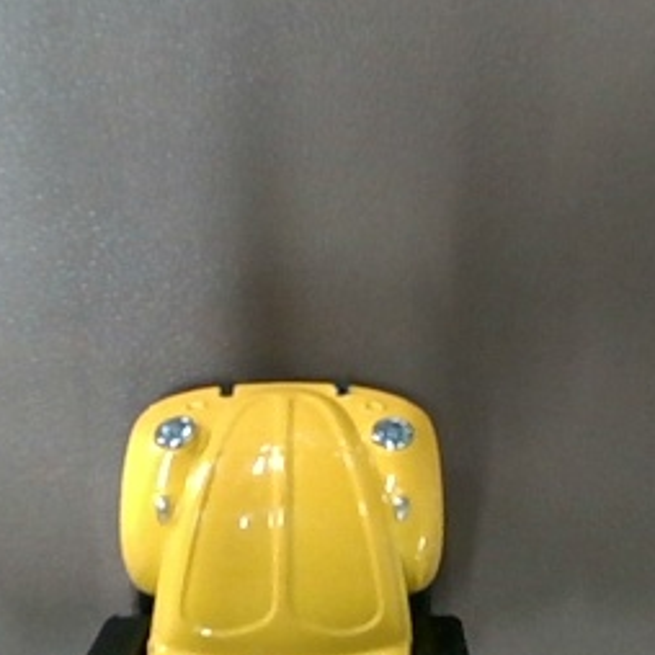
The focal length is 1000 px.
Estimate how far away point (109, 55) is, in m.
0.147
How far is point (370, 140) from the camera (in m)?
0.151
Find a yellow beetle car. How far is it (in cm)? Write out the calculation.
Pixel: (279, 527)
Opposite edges: (150, 640), (408, 640)
Size in the image = 408 - 150 = 258 px
Actual size: about 3.5 cm
Distance from the camera = focal length * actual size / size in the image = 1000 * 3.5 / 258 = 13.6 cm
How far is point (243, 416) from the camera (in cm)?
14.0
